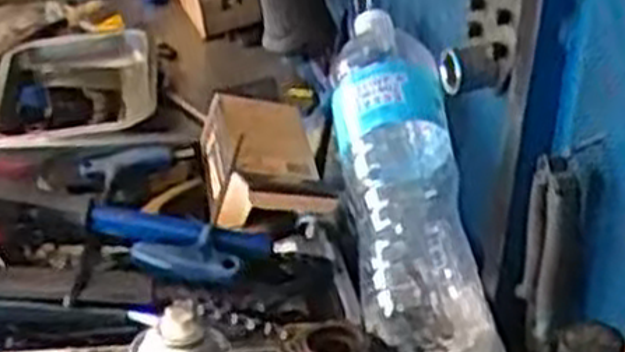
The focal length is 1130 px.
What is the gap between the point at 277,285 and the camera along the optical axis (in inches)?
34.81

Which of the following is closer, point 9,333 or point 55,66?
point 9,333

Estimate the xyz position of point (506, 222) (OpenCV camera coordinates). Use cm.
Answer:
(14.2, 3.5, 85.1)

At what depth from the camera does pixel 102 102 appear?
1.356 metres

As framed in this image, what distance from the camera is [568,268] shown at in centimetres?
76.2

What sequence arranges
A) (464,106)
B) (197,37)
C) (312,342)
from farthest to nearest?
(197,37) > (464,106) > (312,342)

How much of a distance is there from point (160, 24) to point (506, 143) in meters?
0.863

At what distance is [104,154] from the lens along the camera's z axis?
3.333 feet

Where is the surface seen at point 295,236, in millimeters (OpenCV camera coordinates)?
(-14, 48, 900)

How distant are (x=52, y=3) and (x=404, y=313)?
932 mm

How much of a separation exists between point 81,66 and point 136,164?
16.86 inches

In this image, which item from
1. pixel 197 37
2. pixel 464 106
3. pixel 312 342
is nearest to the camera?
pixel 312 342

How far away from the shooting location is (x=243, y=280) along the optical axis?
85.1 cm

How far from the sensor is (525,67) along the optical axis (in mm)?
822

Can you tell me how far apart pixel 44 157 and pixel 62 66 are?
400 millimetres

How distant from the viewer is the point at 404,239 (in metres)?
0.886

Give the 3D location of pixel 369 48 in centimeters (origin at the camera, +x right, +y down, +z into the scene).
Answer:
(4.7, -10.8, 97.2)

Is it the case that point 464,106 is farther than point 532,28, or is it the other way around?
point 464,106

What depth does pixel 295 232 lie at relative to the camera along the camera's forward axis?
2.960 ft

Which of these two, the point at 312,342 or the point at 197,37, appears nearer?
the point at 312,342

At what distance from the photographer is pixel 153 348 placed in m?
0.679

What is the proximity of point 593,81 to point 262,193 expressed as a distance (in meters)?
0.271

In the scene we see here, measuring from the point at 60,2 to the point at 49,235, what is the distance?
30.22 inches
